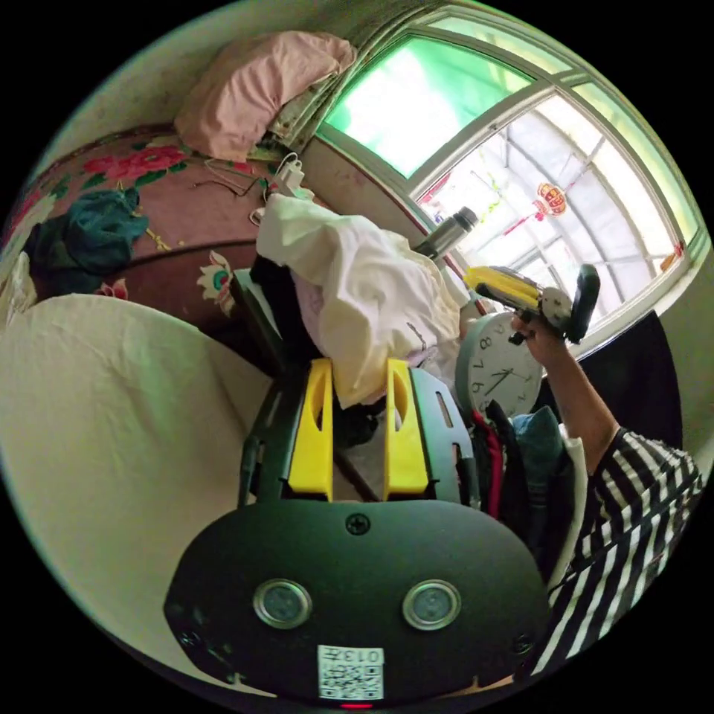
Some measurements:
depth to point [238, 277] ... 22.5 cm
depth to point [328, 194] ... 65.5 cm
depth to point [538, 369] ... 45.1 cm
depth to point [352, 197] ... 62.3 cm
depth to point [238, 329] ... 30.8 cm
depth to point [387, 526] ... 4.4 cm
